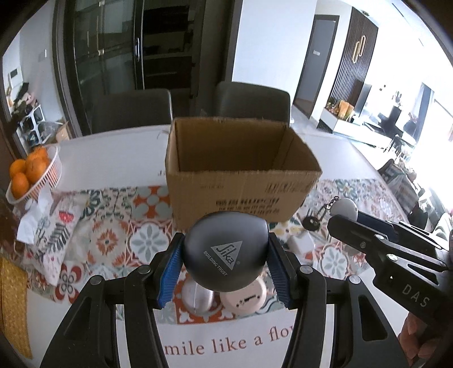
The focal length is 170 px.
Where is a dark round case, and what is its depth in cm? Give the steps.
Pixel: (225, 252)
Edges: (182, 249), (267, 254)
Size in the image = sqrt((267 - 182)**2 + (254 - 249)**2) = 85 px
Real size ~ 5.3 cm
Distance = focal length * real size / size in the image = 170 * 5.3 / 85 = 10.6 cm
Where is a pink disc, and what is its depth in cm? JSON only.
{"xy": [246, 297], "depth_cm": 22.0}
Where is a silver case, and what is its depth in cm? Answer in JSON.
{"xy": [198, 297], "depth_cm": 21.9}
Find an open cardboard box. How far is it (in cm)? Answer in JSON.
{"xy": [241, 181], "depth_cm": 23.1}
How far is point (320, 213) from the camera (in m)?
0.377
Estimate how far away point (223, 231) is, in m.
0.101
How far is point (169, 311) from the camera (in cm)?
22.0
